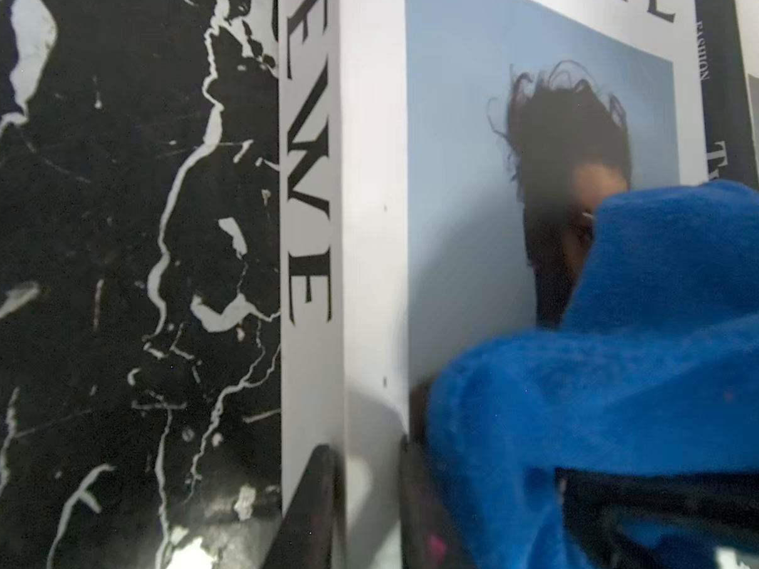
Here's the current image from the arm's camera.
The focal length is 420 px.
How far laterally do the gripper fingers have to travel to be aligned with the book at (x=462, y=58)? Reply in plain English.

Roughly 2.6 cm right.

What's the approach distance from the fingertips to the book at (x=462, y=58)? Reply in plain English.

About 6.4 cm, forward only.

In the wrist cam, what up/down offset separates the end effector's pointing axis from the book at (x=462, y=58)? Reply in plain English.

Move 7.5 cm up.

